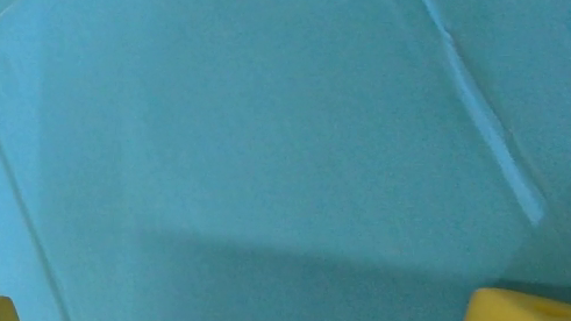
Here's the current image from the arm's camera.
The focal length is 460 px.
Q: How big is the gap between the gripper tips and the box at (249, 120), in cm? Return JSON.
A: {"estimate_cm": 4.6}
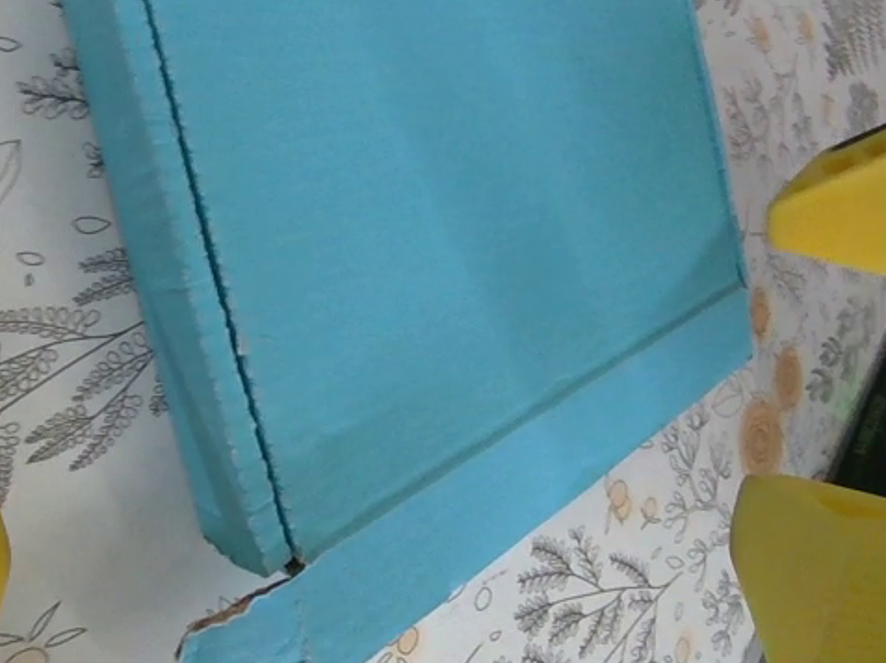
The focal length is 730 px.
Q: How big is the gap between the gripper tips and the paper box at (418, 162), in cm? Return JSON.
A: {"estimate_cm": 8.5}
